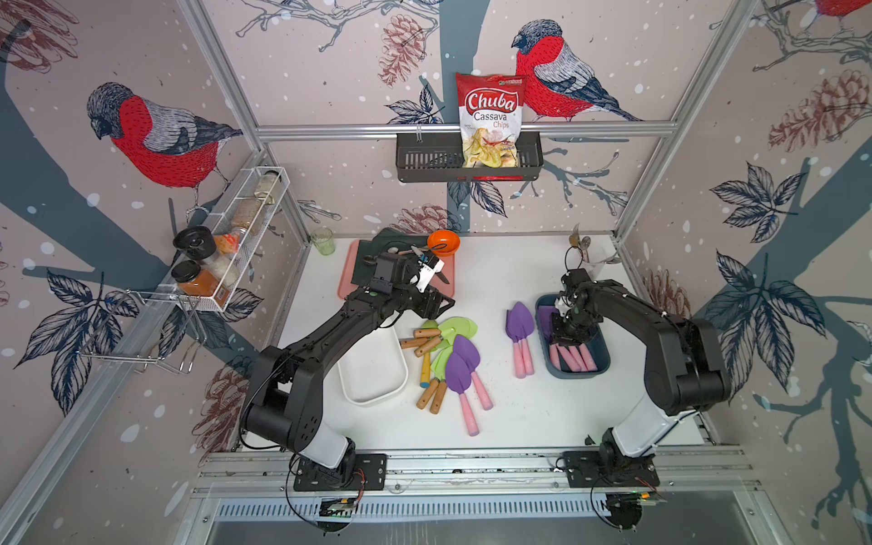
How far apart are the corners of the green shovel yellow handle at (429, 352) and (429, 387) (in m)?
0.096
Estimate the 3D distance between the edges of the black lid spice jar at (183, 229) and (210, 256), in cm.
7.5
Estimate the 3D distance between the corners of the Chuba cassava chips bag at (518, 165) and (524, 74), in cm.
22.2
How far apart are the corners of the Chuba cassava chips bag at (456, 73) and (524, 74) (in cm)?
17.4
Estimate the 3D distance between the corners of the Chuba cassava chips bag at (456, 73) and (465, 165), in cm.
22.5
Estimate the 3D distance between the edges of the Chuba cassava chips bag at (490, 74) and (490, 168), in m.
0.229
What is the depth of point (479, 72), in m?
0.866
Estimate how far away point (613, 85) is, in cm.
88.7
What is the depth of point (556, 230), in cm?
127.3
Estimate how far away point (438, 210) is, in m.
1.215
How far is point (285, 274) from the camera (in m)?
1.156
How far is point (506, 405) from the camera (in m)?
0.844
